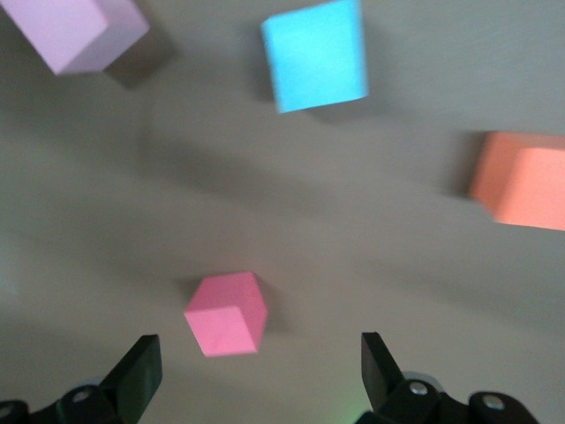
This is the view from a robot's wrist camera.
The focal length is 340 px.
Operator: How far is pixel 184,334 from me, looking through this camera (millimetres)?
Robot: 433 mm.
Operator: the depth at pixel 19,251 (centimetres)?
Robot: 41.3 cm.
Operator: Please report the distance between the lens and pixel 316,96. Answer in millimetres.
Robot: 233 mm.
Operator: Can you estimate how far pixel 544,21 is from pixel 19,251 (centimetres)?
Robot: 57.0 cm.
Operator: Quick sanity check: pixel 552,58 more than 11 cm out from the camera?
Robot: Yes.
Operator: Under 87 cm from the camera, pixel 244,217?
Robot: Yes.
